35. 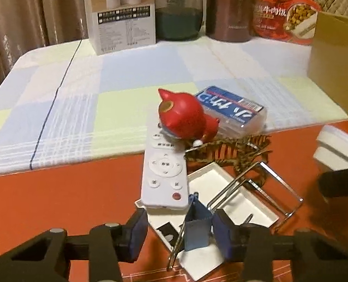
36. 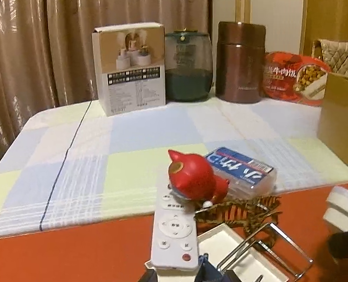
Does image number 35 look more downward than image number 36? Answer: Yes.
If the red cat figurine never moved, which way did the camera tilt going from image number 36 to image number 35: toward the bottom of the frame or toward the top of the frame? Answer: Toward the bottom of the frame.
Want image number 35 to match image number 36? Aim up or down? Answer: Up.
